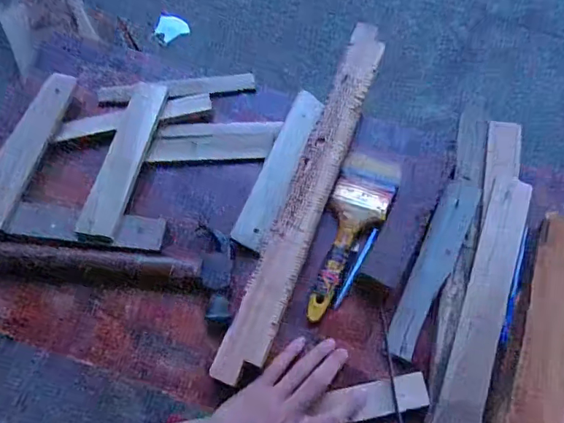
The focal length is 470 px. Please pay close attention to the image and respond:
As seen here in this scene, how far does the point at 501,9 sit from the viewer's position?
1.845 feet

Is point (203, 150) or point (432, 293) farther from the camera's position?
point (203, 150)

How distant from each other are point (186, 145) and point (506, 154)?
38.9 cm

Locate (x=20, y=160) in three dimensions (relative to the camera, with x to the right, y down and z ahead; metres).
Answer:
(-0.305, -0.059, 0.567)

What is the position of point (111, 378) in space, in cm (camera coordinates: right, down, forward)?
(-17.9, 17.5, 50.7)

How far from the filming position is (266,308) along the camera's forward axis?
49.5 cm

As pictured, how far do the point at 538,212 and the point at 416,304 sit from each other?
171 mm

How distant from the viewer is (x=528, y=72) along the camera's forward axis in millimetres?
558

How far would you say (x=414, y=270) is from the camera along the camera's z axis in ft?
1.697

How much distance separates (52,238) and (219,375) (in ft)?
0.780

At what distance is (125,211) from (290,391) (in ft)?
0.895

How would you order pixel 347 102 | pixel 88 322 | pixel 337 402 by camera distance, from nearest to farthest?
pixel 337 402, pixel 88 322, pixel 347 102

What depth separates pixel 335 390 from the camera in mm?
477

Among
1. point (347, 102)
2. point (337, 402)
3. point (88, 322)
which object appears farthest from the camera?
point (347, 102)

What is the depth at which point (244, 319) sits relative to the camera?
489 mm

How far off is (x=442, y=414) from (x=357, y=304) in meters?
0.135

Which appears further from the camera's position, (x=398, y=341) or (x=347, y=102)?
(x=347, y=102)

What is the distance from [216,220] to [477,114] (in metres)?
0.350

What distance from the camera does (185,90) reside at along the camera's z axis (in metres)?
0.614

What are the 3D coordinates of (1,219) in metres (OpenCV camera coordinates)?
(-0.312, 0.009, 0.540)

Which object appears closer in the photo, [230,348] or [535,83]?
[230,348]

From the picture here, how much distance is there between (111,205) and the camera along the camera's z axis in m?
0.551

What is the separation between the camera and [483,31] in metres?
0.578
